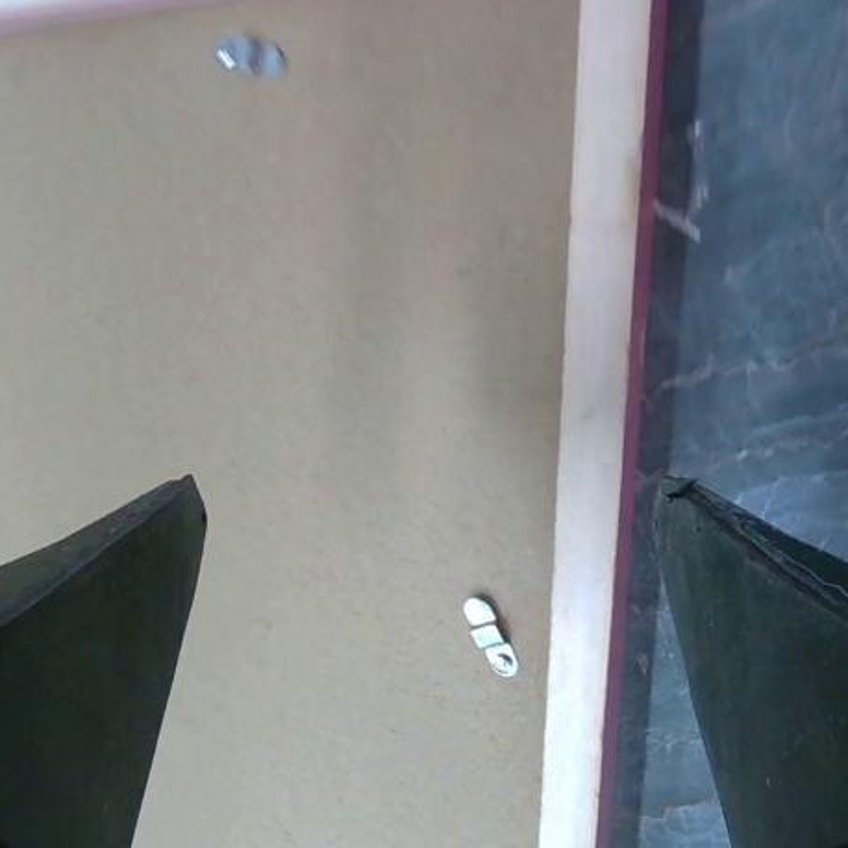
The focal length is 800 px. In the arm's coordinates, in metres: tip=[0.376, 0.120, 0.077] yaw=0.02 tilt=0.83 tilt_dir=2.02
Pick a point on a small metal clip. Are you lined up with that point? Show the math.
Small metal clip: pixel (489, 639)
Spot straight below the gripper: (538, 434)
Offset right in the image ≈ -0.013 m
Offset up in the image ≈ -0.061 m
Image right, in the arm's axes = (cos(yaw), sin(yaw)) = (cos(0.02), sin(0.02)) = (1.000, 0.020)
Image up, in the arm's axes = (-sin(yaw), cos(yaw)) = (-0.020, 1.000)
Move = offset right * image right + offset up * image up = -0.013 * (1.000, 0.020) + (-0.061) * (-0.020, 1.000) = (-0.012, -0.061) m
Goal = tip + move = (0.376, 0.120) + (-0.012, -0.061) = (0.364, 0.059) m
Length of the move = sqrt((-0.012)^2 + (-0.061)^2) = 0.062 m
Lined up (within 0.02 m)? 0.062 >= 0.02, so no
